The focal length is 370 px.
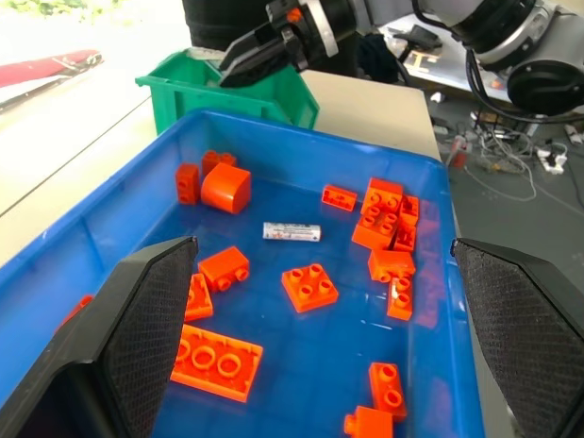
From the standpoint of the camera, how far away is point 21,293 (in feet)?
0.59

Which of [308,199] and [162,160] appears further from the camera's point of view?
[308,199]

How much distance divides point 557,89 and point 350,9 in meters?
0.18

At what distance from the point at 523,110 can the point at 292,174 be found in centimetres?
22.0

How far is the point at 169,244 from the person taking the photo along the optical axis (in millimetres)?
88

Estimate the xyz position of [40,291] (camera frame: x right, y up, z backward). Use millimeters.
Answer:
(-130, -37, -189)

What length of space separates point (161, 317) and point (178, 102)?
309mm

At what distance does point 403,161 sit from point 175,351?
0.28 metres

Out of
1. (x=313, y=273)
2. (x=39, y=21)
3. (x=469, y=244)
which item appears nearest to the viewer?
(x=469, y=244)

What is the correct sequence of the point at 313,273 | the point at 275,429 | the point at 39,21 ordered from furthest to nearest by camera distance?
the point at 39,21
the point at 313,273
the point at 275,429

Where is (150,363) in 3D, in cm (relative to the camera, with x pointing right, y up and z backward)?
(-2.6, -2.7, -6.9)

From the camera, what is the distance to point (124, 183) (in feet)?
0.79

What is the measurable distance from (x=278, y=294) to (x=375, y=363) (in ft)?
0.25

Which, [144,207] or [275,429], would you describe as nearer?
[275,429]

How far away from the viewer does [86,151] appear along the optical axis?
0.37 metres

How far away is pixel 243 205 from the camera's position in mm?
315

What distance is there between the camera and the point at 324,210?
0.33m

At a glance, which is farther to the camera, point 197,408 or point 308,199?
point 308,199

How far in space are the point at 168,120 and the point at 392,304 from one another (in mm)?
265

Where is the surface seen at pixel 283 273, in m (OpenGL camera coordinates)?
(-0.006, -0.038, -0.258)

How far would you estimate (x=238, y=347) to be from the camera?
8.11 inches

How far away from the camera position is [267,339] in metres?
0.22

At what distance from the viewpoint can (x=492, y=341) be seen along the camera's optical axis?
0.08 meters
